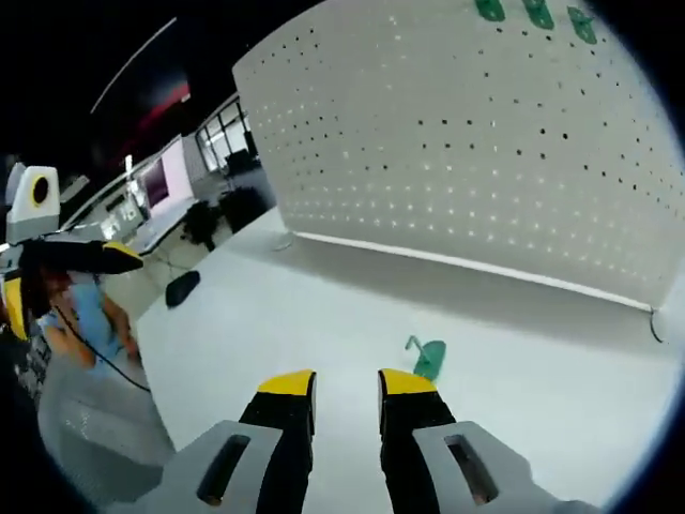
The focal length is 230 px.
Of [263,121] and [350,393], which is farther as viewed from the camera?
[263,121]

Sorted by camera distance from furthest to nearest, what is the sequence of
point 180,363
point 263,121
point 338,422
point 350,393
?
1. point 263,121
2. point 180,363
3. point 350,393
4. point 338,422

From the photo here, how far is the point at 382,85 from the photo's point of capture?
18.4 cm

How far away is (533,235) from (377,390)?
0.755 ft

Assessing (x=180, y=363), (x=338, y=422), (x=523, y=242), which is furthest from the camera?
(x=180, y=363)

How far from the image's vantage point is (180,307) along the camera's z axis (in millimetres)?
350

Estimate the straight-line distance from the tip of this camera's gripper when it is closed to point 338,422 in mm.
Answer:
84

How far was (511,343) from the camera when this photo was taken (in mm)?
168

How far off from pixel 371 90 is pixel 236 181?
280.7 centimetres

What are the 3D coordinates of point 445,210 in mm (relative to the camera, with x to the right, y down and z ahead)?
(116, -64, 242)

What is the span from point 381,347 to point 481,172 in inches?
8.07

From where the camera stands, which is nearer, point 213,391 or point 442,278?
point 213,391

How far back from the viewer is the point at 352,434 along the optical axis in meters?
0.146

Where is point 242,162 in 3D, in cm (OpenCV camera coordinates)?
(-138.3, -136.9, 256.5)

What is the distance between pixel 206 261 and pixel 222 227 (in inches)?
109.26

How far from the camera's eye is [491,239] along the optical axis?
226 mm

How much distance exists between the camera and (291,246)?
422mm

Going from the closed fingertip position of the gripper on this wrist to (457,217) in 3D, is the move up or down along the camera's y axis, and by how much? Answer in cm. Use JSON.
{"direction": "up", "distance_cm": 11.0}

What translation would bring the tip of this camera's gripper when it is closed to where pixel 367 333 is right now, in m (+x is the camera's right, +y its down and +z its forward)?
(0.011, 0.016, 0.101)

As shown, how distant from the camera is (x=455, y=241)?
25.9 cm

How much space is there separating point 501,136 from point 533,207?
0.263 ft

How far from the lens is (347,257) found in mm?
348

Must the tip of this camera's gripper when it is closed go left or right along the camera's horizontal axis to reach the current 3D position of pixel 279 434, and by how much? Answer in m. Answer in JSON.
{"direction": "left", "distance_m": 0.032}

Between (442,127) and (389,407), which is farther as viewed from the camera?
(442,127)

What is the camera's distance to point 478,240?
0.237 metres

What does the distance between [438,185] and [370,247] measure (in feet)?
0.497

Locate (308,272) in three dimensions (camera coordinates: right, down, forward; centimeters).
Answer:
(-5.7, 1.1, 34.1)
